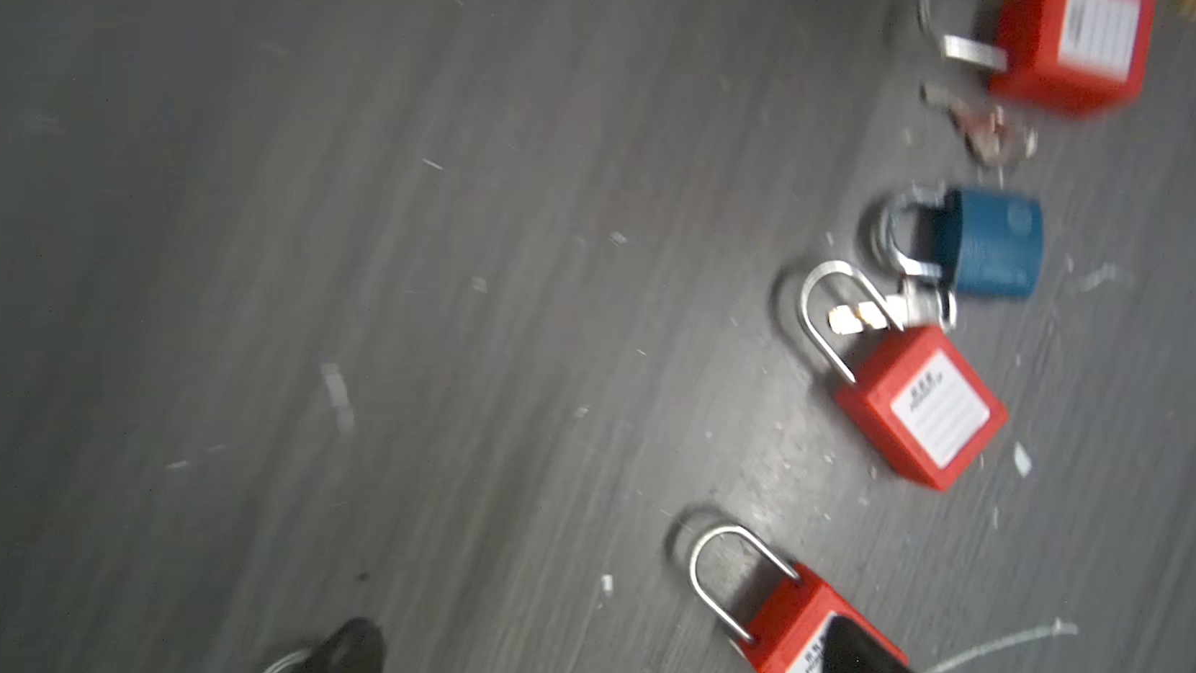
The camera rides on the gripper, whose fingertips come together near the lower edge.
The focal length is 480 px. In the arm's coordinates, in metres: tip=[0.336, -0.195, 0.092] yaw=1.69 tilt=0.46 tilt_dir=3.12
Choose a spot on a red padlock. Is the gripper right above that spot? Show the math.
Red padlock: at (783, 617)
Going straight down, the gripper lands at: (573, 515)
Error right in the image ≈ 0.076 m
Error up in the image ≈ -0.034 m
Image right, in the arm's axes = (cos(yaw), sin(yaw)) = (cos(1.69), sin(1.69)) = (-0.119, 0.993)
Image up, in the arm's axes = (-sin(yaw), cos(yaw)) = (-0.993, -0.119)
Move = error right × image right + error up × image up = 0.076 × (-0.119, 0.993) + (-0.034) × (-0.993, -0.119) = (0.025, 0.080) m
Target = tip + move = (0.336, -0.195) + (0.025, 0.080) = (0.361, -0.115) m
Distance to move = √(0.025² + 0.080²) = 0.084 m
Lined up (within 0.02 m)? 0.084 ≥ 0.02, so no
